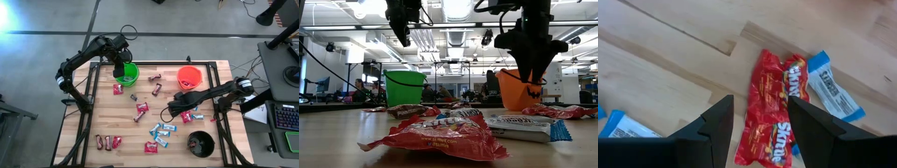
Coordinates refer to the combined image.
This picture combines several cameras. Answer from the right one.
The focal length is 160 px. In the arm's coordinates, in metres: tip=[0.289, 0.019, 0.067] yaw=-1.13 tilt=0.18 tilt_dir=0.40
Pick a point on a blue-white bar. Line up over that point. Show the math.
Blue-white bar: at (833, 92)
Spot straight below the gripper: (760, 82)
Gap right in the picture ≈ 0.080 m
Gap up in the picture ≈ -0.010 m
Picture right, in the arm's axes = (cos(yaw), sin(yaw)) = (cos(-1.13), sin(-1.13)) = (0.427, -0.904)
Picture up, in the arm's axes = (-sin(yaw), cos(yaw)) = (0.904, 0.427)
Move = gap right × picture right + gap up × picture up = 0.080 × (0.427, -0.904) + (-0.010) × (0.904, 0.427) = (0.025, -0.077) m
Goal = tip + move = (0.289, 0.019) + (0.025, -0.077) = (0.314, -0.058) m
Distance to move = √(0.025² + (-0.077)²) = 0.081 m
Lined up before the move (within 0.02 m)? 0.081 ≥ 0.02, so no
